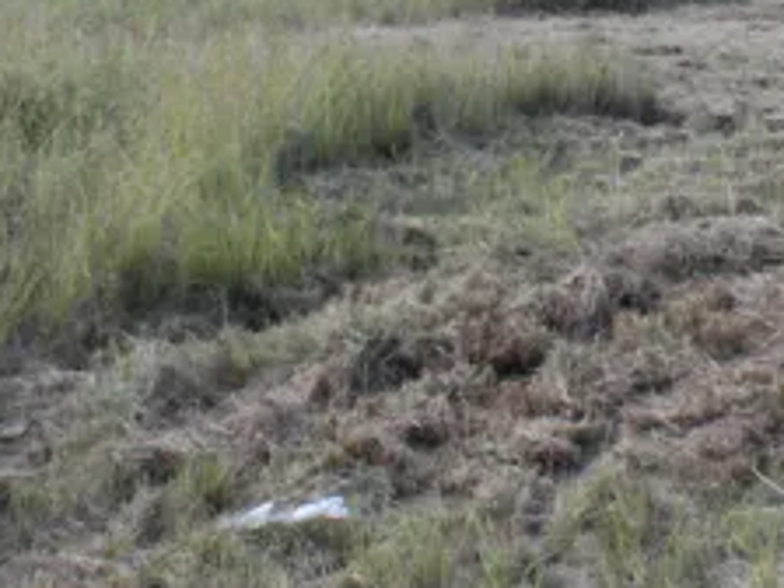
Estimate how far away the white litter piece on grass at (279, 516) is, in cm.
390.6
